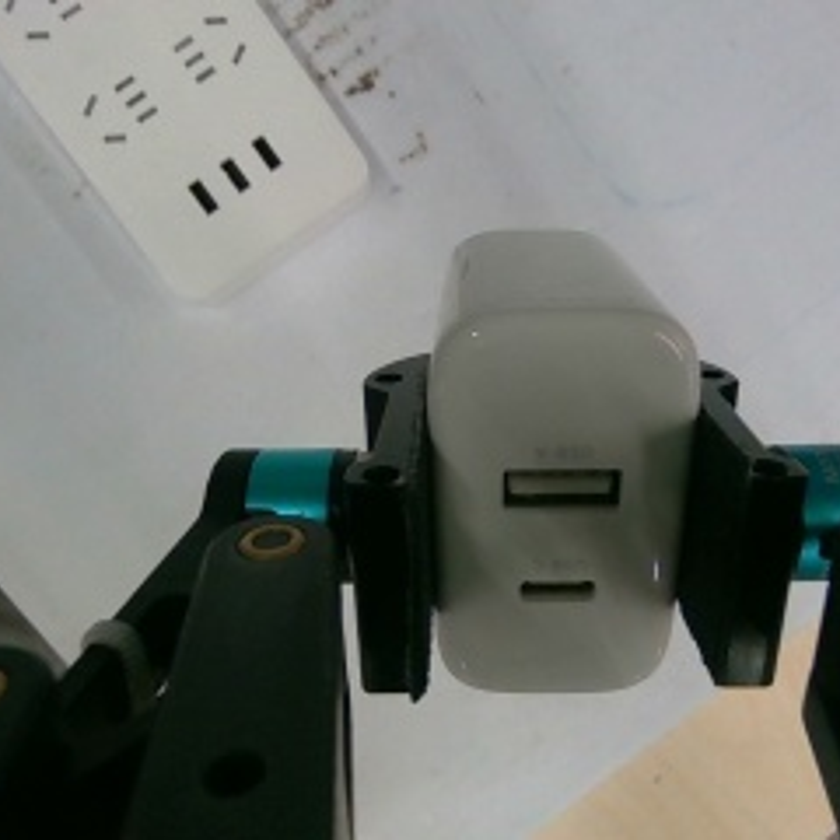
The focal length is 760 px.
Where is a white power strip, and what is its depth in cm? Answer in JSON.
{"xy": [166, 85], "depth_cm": 26.9}
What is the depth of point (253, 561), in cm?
7.0
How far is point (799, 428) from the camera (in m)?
0.346
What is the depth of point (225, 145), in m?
0.273
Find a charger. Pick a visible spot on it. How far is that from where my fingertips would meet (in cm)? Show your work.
Where the fingertips would meet: at (528, 463), depth ≈ 11.2 cm
Charger: at (565, 376), depth ≈ 9.0 cm
Ahead = object depth - fingertip depth = 9.0 - 11.2 = -2.2 cm
Right of the fingertips ≈ 0.3 cm
Down from the fingertips ≈ -1.2 cm
Straight-line distance = √(ahead² + right² + down²) = √((-2.2)² + 0.3² + (-1.2)²) = 2.5 cm
